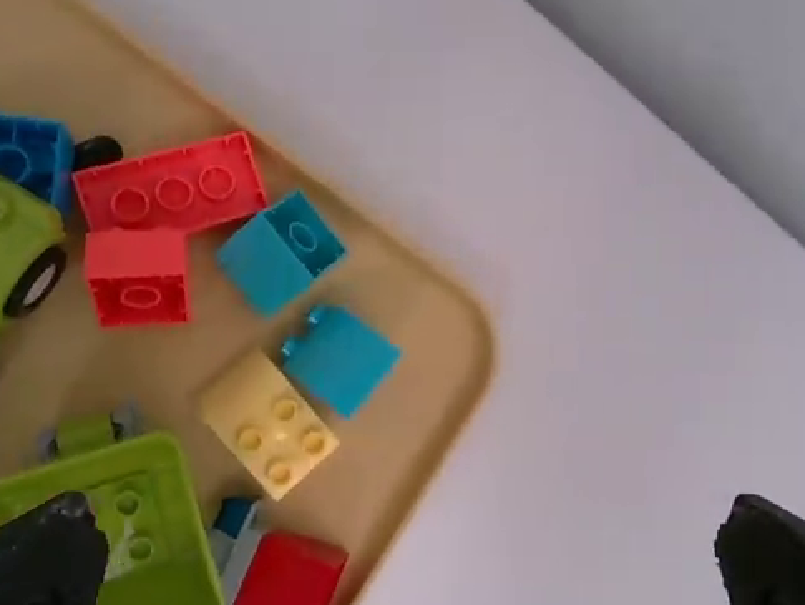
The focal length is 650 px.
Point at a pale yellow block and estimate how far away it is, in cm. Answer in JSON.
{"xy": [271, 423], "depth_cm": 23.9}
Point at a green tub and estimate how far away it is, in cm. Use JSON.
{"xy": [166, 572], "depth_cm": 21.3}
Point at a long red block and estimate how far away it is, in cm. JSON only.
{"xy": [173, 188], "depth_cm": 24.0}
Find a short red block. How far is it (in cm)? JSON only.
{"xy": [135, 273], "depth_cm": 21.3}
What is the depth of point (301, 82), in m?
0.269
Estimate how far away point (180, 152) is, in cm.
24.0
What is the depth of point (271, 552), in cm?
23.4
